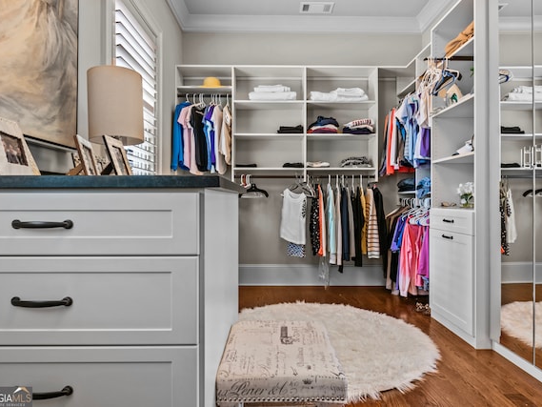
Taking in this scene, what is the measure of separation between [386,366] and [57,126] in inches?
80.4

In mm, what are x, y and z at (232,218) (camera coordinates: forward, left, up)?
(1479, 153, -61)

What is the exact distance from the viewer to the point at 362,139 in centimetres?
410

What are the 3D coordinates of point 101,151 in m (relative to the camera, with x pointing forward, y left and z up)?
(2.08, 0.95, 0.30)

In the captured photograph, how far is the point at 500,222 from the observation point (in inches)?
87.9

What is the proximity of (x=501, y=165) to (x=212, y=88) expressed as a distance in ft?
9.03

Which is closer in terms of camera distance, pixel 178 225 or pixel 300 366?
pixel 178 225

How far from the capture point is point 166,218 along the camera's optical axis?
2.80ft

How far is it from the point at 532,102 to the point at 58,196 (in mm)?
2227

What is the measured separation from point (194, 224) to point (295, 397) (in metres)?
0.55

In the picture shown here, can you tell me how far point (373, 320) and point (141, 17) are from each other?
2.87 m

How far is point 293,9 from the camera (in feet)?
12.6

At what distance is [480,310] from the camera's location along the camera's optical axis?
7.49ft

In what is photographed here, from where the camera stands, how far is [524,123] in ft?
6.56

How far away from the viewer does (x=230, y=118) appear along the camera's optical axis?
384cm

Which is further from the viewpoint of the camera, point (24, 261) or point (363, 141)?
point (363, 141)

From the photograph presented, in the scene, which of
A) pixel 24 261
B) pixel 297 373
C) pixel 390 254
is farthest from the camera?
pixel 390 254

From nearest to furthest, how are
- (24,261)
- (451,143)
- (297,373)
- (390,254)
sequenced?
(24,261)
(297,373)
(451,143)
(390,254)

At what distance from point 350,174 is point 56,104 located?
304 cm

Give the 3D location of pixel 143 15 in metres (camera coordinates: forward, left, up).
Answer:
(2.75, 0.95, 1.40)

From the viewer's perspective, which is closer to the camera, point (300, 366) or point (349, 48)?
point (300, 366)

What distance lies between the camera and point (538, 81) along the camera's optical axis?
6.20ft

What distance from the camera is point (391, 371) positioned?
6.40 feet
